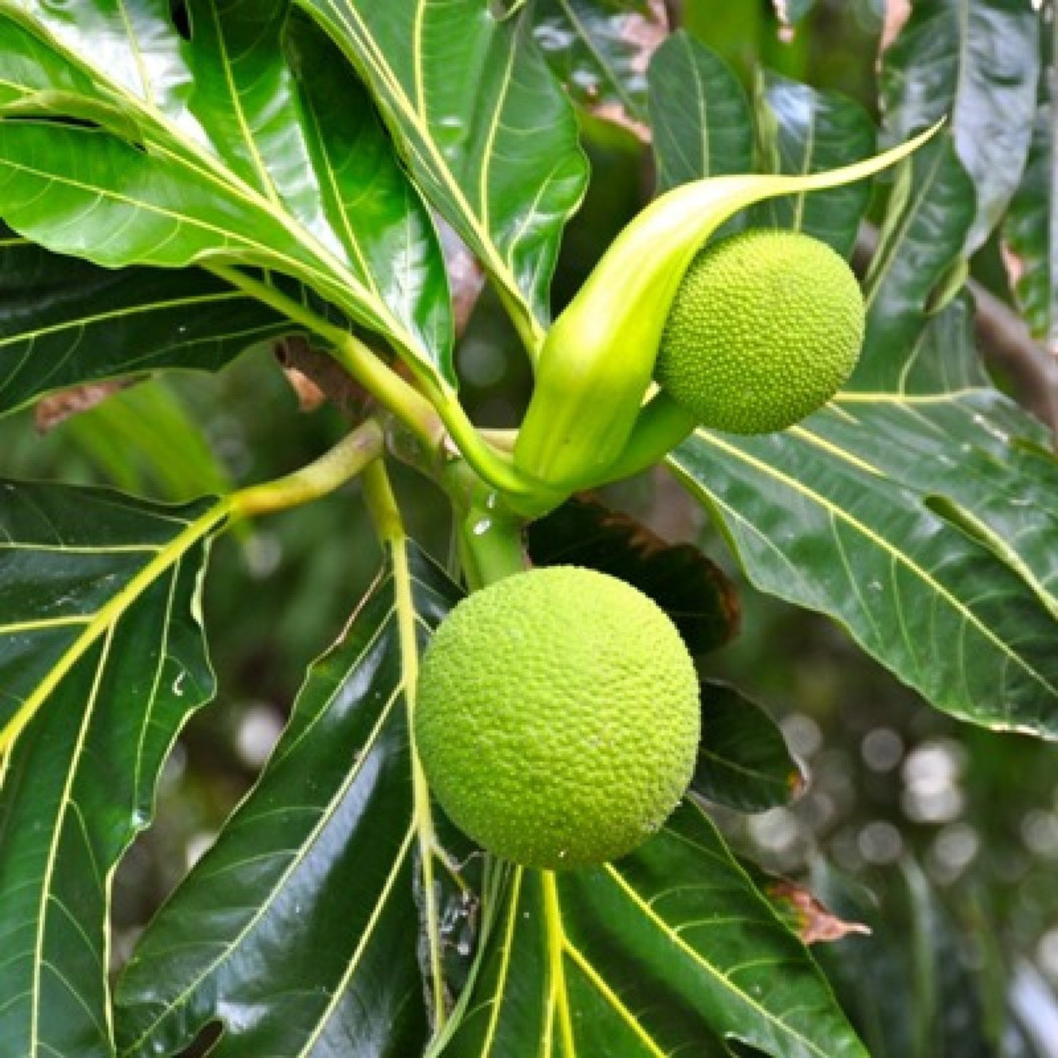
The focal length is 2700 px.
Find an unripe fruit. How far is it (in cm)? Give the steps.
Location: (556, 716)
Endpoints: (552, 566), (565, 867)
Span in pixels = sqrt((565 - 552)^2 + (867 - 566)^2) = 301 px
Physical span ≈ 9.8 cm
Distance from the camera = focal length * physical span / span in pixels = 2700 * 9.8 / 301 = 87.9 cm
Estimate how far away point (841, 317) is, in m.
0.933
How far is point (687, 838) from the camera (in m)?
1.046
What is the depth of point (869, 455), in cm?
116.1
